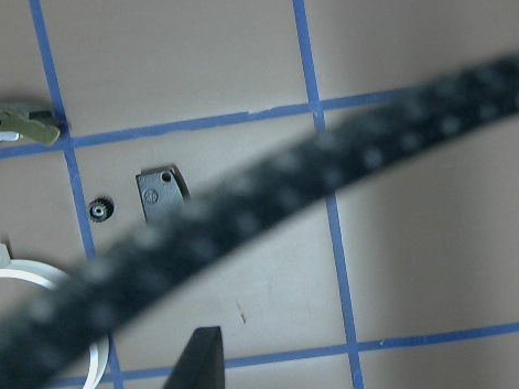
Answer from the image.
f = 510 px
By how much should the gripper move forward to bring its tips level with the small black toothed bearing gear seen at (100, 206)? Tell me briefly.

Roughly 32.1 centimetres ahead of the tips.

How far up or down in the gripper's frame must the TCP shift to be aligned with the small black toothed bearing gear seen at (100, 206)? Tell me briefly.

The gripper should go 3.0 centimetres down.

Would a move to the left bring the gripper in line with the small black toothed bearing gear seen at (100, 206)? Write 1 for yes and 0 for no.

1

